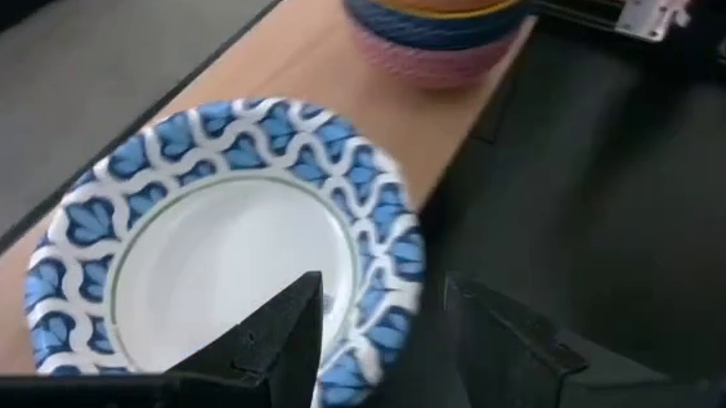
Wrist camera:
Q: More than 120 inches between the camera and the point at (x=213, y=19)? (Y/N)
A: N
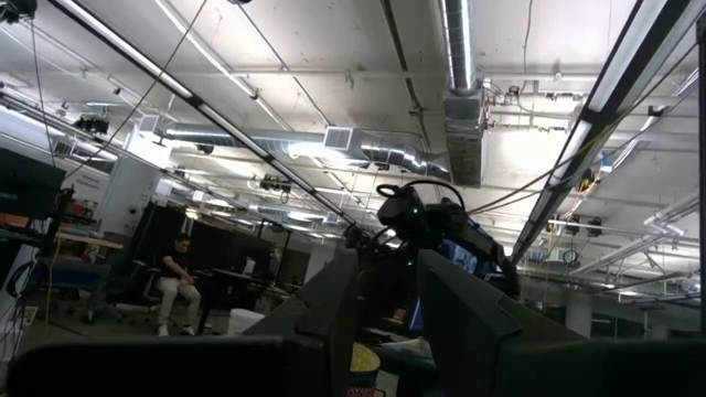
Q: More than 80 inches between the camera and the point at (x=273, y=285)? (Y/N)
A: Y
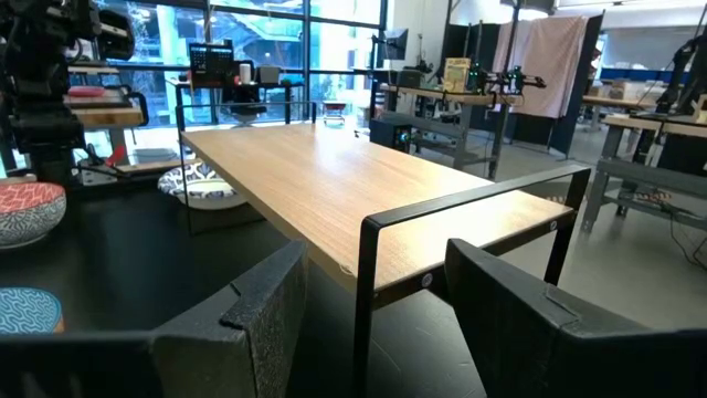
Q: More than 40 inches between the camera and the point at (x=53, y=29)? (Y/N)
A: N
